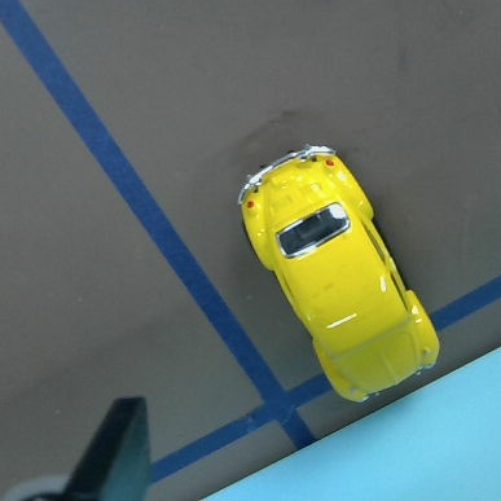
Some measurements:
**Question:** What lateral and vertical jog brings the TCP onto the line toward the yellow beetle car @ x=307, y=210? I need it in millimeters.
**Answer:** Left by 3 mm and up by 45 mm

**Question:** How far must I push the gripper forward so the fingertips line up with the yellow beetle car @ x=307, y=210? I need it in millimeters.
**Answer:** 55 mm

